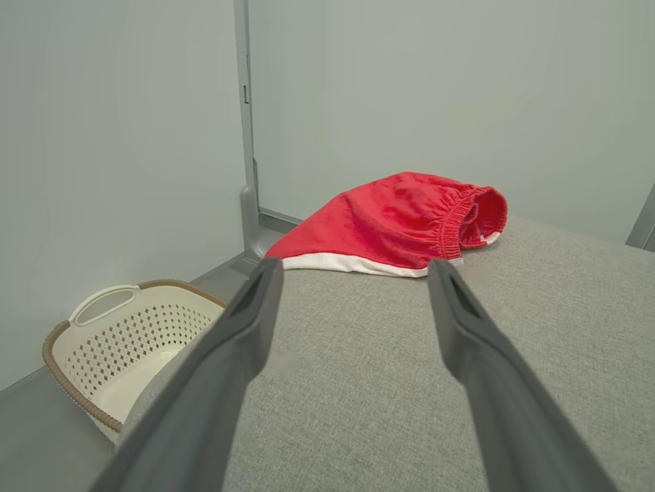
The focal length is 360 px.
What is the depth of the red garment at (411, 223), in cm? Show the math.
Real span ~ 22.8 cm
Edge pixels: (309, 217), (501, 230)
Span in pixels = sqrt((501 - 309)**2 + (230 - 217)**2) = 192 px
Distance from the camera = focal length * real span / span in pixels = 360 * 22.8 / 192 = 42.8 cm
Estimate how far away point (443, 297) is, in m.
0.093
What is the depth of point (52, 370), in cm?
49.1
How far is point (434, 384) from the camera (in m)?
0.256
